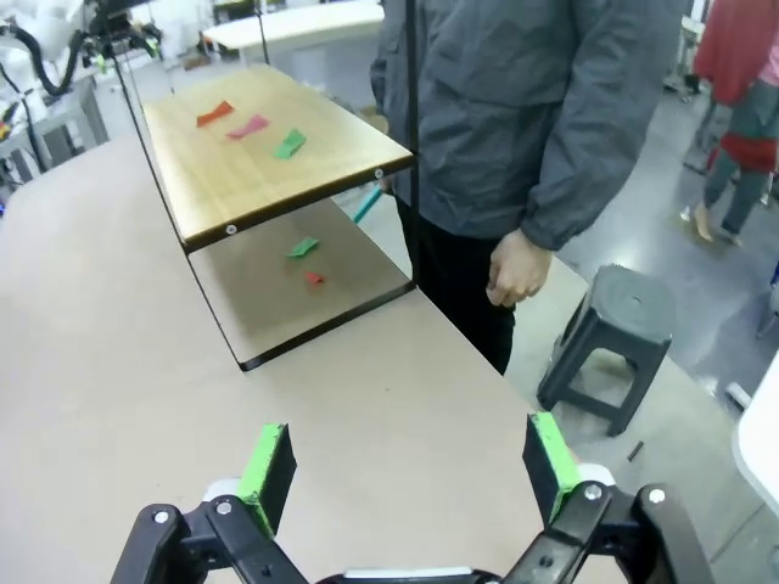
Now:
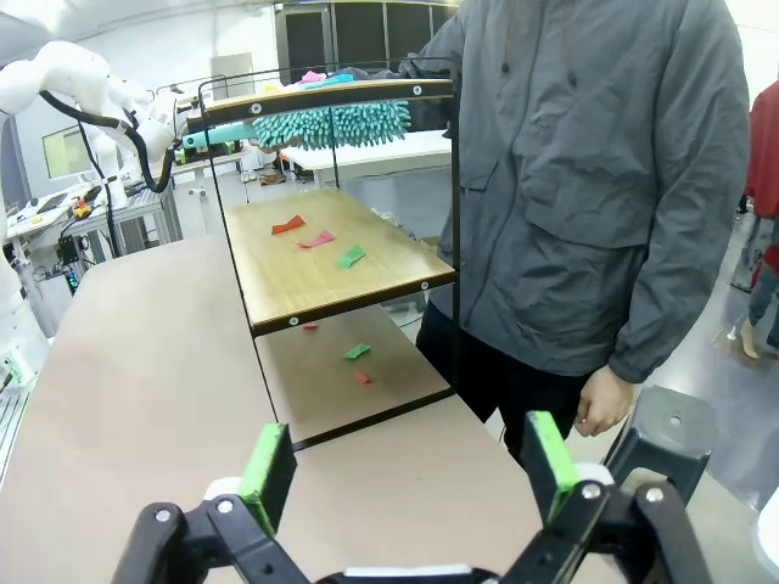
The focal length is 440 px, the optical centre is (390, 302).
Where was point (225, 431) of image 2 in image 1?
[170, 358]
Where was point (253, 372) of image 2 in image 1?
[193, 284]
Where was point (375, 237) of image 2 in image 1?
[314, 118]
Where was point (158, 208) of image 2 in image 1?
[80, 112]
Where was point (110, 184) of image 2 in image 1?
[27, 98]
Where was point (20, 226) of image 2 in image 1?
out of view
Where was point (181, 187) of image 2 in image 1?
[103, 86]
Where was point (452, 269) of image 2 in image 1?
[409, 152]
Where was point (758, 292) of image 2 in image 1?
[714, 176]
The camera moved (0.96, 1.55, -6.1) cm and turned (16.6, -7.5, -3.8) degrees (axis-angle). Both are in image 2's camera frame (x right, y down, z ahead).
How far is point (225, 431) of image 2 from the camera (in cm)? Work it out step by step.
Same point in image 1: (170, 358)
Lens distortion: too large to triangulate
Depth ~ 47.5 cm
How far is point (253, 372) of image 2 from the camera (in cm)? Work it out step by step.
Same point in image 1: (193, 284)
Lens distortion: too large to triangulate
Depth ~ 56.8 cm
